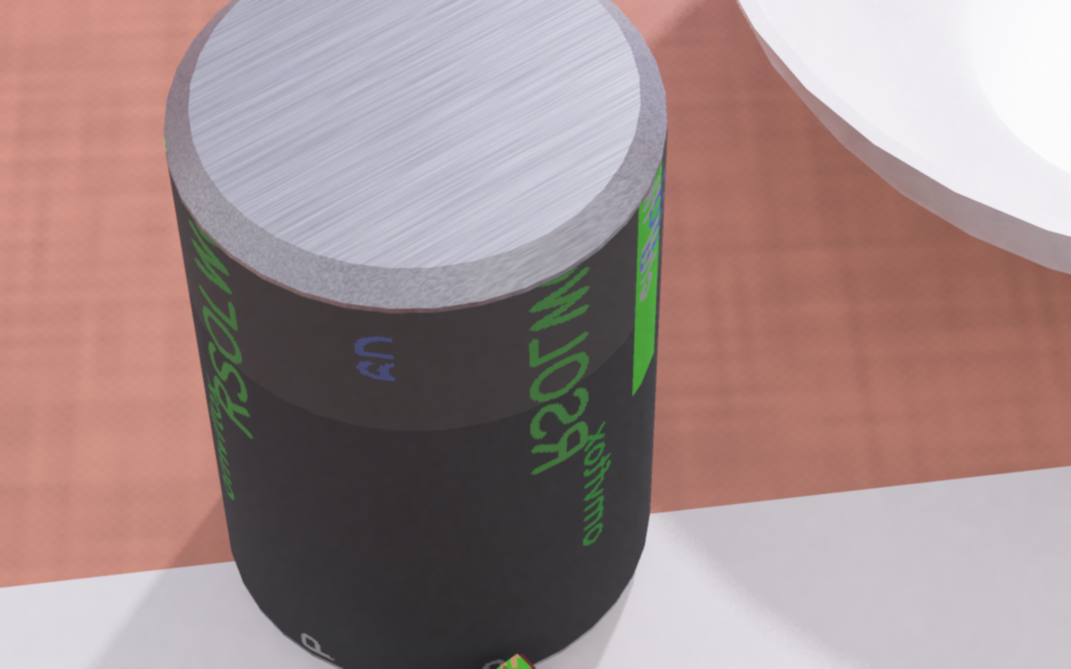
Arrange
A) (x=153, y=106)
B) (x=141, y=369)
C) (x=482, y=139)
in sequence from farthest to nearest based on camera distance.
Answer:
(x=153, y=106), (x=141, y=369), (x=482, y=139)

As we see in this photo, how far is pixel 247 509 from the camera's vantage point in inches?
17.95

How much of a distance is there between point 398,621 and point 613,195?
0.093 metres

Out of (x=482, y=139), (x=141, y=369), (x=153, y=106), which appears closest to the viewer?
(x=482, y=139)

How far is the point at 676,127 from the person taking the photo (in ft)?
1.824

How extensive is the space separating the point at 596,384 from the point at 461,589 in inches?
1.83

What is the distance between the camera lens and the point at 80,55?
1.867ft

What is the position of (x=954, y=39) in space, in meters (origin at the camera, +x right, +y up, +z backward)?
(0.084, 0.059, -0.564)

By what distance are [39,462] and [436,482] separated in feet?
0.364

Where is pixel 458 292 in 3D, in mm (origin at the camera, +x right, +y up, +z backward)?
(-11, 6, -392)

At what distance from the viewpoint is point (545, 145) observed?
405mm

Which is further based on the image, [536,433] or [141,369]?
[141,369]

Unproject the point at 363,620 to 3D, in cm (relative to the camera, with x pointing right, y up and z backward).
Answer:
(-2.8, -4.6, -45.8)

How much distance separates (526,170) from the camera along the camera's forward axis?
1.318 feet

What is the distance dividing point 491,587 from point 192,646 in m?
0.062

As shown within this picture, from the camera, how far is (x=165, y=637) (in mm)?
483

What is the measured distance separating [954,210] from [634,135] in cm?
9.7

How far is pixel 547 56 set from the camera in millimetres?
415

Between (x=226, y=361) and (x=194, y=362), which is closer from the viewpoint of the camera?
(x=226, y=361)

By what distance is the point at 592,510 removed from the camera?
45.0 centimetres

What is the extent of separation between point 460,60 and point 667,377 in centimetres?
11.9

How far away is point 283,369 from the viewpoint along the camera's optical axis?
0.411 metres

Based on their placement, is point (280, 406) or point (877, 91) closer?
point (280, 406)
